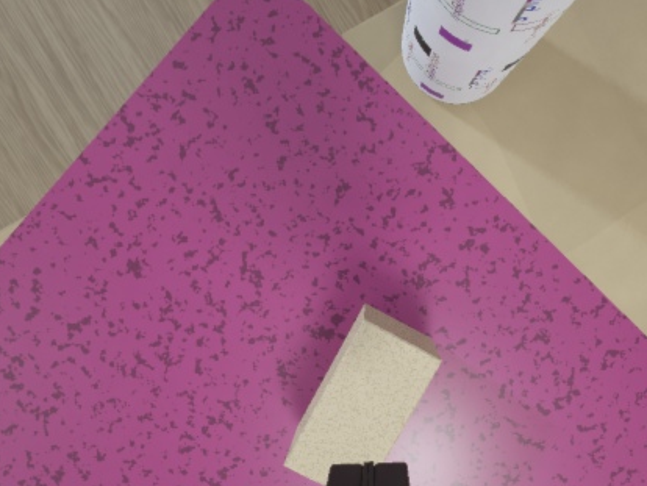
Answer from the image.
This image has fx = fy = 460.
- further back: the spot at [464, 478] or the box seen at [364, 396]: spot at [464, 478]
- estimated depth of the spot at [378, 178] (inches): 8.9
- further back: the spot at [593, 72] or the spot at [74, 391]: spot at [74, 391]
- camera depth of the spot at [560, 407] (inches): 8.7
